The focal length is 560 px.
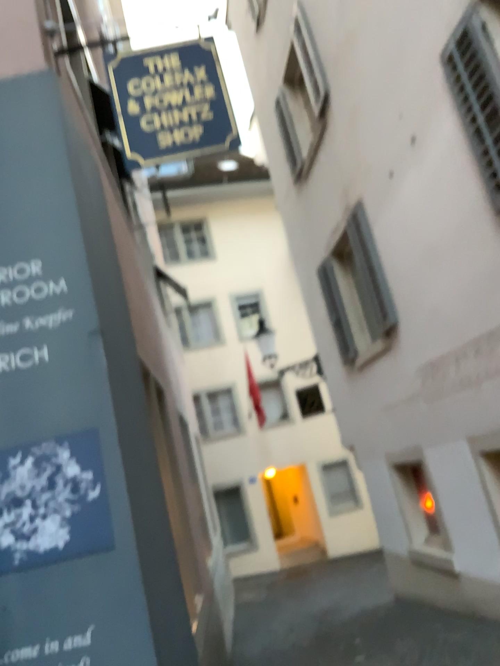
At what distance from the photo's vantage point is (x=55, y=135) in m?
2.90

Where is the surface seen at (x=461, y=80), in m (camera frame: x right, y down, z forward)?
(1.56, -1.81, 4.16)

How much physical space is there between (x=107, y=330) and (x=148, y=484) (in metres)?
0.81

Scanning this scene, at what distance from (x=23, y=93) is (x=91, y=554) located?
7.64 feet

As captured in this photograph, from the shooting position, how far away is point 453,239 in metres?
4.78

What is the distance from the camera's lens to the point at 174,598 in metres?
2.85

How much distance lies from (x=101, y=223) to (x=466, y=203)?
288 cm

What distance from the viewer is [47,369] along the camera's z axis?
8.39ft

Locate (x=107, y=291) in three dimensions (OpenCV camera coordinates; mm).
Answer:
(-741, -180, 2945)

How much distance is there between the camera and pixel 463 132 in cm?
430

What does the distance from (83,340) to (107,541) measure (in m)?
0.88

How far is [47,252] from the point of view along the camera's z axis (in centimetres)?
273

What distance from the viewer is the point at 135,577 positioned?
2283 millimetres

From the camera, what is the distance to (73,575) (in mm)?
2295

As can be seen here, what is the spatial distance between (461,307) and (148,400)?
2.78 meters

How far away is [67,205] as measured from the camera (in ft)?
9.20

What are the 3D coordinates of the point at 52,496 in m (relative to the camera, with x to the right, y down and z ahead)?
(-0.83, 0.72, 2.38)
